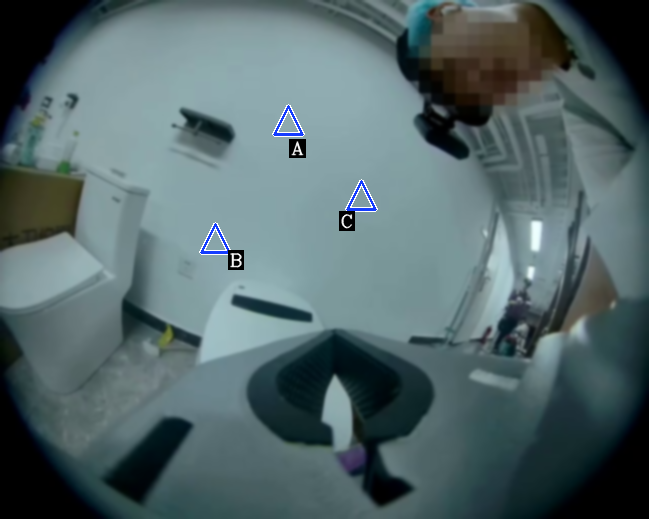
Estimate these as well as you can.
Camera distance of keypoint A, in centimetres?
About 57.8 centimetres.
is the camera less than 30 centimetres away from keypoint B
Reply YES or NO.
NO.
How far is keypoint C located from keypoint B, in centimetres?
About 74.1 centimetres.
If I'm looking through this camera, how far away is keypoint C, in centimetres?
About 76.5 centimetres.
